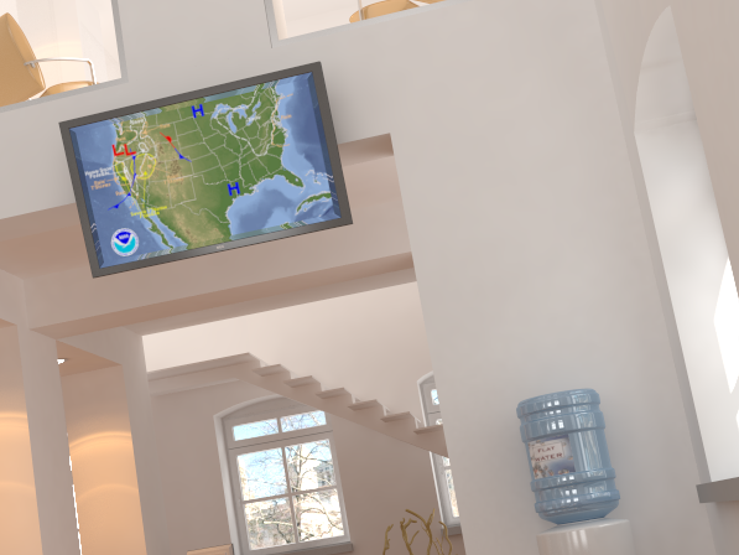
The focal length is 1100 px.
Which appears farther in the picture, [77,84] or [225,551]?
[225,551]

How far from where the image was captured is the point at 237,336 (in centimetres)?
1221

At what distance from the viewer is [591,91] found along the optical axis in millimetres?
5578

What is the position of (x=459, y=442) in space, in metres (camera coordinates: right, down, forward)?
(0.44, 0.80, 5.29)

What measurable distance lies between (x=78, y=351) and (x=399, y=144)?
4.79 meters

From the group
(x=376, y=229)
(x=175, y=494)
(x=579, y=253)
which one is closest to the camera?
(x=579, y=253)

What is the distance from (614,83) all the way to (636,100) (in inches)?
21.7

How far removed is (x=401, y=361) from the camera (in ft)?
39.0

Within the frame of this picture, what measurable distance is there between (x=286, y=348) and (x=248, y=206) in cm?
662

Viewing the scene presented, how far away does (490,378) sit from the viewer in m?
5.34

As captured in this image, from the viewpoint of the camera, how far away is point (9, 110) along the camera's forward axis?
6.03m

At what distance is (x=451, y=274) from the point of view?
18.0 ft

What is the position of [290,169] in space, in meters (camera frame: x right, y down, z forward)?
(-0.40, -0.54, 5.56)

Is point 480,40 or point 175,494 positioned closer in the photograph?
point 480,40

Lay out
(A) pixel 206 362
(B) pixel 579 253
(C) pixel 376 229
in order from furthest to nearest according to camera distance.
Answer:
1. (A) pixel 206 362
2. (C) pixel 376 229
3. (B) pixel 579 253

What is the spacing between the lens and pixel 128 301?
27.2 feet

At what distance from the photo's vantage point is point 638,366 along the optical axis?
5.26m

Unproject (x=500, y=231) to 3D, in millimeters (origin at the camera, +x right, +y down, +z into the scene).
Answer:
(645, -226, 5489)

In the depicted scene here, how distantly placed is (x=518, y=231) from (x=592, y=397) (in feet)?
3.25

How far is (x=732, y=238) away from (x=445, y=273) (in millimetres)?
2026

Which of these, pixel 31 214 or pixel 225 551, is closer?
pixel 31 214

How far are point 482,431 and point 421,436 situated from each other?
580 centimetres

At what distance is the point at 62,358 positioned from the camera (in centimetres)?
958
